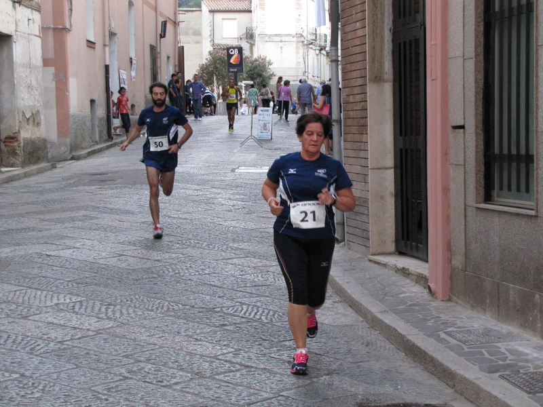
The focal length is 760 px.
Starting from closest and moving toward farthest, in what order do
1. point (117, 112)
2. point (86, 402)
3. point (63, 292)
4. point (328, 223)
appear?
1. point (86, 402)
2. point (328, 223)
3. point (63, 292)
4. point (117, 112)

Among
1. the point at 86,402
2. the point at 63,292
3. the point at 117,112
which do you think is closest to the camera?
the point at 86,402

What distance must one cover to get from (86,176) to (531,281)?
1200cm

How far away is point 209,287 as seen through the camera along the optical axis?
685 cm

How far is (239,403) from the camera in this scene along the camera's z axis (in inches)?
162

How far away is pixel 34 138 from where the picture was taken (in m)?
17.5

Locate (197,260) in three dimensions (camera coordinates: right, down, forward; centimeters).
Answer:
(-77, 59, 798)

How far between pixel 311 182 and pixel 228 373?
1.26 meters

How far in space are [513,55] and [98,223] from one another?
6.26 metres

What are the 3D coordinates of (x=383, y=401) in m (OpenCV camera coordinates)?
(0.62, 1.09, 4.21)

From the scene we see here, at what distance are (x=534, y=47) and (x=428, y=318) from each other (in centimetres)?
205

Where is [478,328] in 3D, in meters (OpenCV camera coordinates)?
(1.43, 0.87, 5.29)

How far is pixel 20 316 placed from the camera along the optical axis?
581 centimetres

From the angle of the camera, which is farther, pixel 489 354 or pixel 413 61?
pixel 413 61

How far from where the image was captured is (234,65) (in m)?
30.7

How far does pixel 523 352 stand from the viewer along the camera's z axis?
15.5 feet

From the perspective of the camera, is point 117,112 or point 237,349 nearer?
point 237,349

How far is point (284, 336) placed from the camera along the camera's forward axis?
5.43 metres

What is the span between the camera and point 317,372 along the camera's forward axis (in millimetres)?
4676

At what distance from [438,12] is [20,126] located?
12.7m

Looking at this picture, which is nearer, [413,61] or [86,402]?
[86,402]

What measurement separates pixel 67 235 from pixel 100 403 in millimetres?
5486

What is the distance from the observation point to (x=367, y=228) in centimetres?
789
